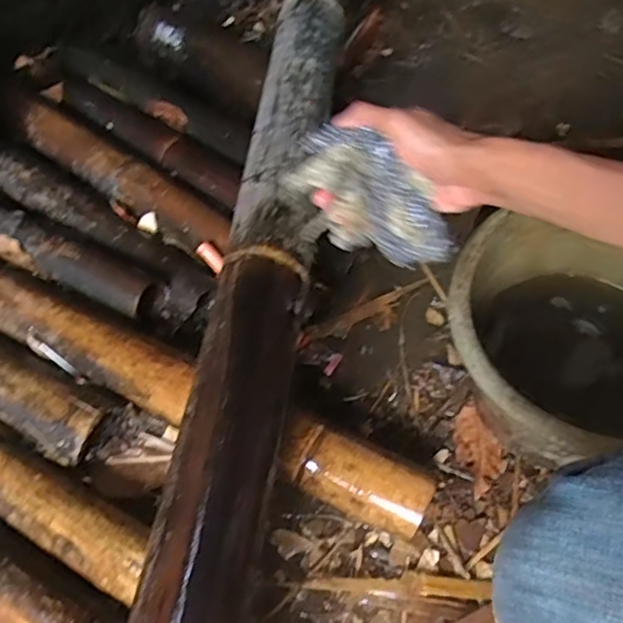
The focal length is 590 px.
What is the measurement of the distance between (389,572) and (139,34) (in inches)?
38.09

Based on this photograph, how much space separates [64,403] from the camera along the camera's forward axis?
2.005 ft

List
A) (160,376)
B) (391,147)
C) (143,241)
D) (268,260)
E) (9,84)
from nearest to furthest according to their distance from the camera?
(391,147), (268,260), (160,376), (143,241), (9,84)

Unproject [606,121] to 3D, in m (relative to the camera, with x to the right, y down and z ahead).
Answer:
(0.466, -0.300, 0.926)

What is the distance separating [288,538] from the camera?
59.6 centimetres

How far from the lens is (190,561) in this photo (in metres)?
0.424

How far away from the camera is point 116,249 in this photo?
76.3 cm

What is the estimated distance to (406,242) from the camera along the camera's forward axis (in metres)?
0.520

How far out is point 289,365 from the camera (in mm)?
543

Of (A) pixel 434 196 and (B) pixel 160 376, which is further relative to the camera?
(B) pixel 160 376

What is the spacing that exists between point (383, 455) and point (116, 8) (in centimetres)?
92.5

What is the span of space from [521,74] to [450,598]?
805 millimetres

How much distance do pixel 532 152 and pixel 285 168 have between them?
28.8cm

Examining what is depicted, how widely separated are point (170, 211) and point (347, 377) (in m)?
0.330

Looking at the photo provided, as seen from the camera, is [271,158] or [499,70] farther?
[499,70]

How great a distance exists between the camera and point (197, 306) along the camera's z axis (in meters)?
0.737

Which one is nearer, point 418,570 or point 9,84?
point 418,570

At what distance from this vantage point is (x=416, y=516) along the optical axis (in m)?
0.564

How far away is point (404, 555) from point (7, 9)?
1012 mm

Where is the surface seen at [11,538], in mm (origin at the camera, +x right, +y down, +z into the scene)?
(-282, 213, 552)

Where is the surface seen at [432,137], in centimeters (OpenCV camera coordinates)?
(9.1, -13.0, 43.9)

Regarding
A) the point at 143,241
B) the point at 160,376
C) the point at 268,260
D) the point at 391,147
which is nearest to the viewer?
the point at 391,147

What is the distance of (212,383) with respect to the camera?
0.500 meters
